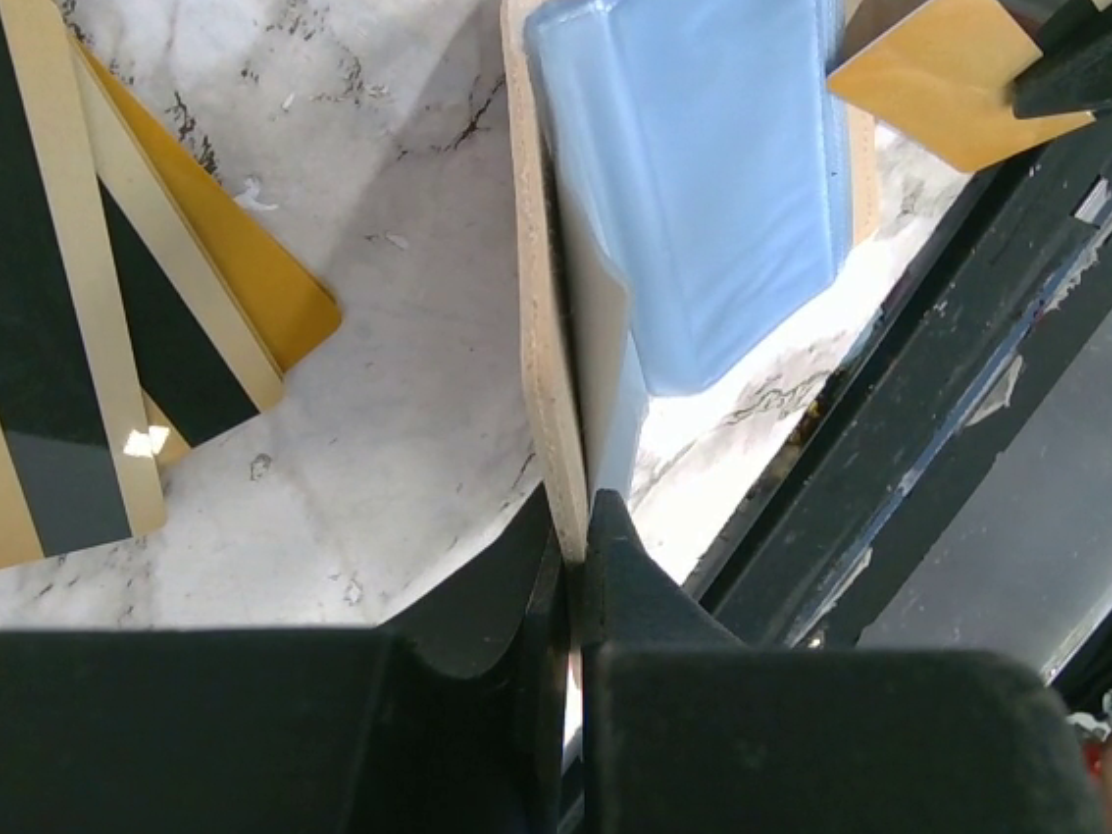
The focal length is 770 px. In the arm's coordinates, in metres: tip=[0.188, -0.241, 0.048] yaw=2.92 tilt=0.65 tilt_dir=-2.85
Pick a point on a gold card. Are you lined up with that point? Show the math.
Gold card: at (946, 48)
Going straight down, the gripper lands at: (492, 422)
Offset right in the image ≈ 0.107 m
Offset up in the image ≈ 0.073 m
Image right, in the arm's axes = (cos(yaw), sin(yaw)) = (cos(2.92), sin(2.92)) = (-0.976, 0.220)
Image up, in the arm's axes = (-sin(yaw), cos(yaw)) = (-0.220, -0.976)
Move = offset right * image right + offset up * image up = 0.107 * (-0.976, 0.220) + 0.073 * (-0.220, -0.976) = (-0.120, -0.048) m
Target = tip + move = (0.188, -0.241) + (-0.120, -0.048) = (0.068, -0.289) m
Distance to move = sqrt((-0.120)^2 + (-0.048)^2) = 0.129 m
Lined up (within 0.02 m)? 0.129 >= 0.02, so no
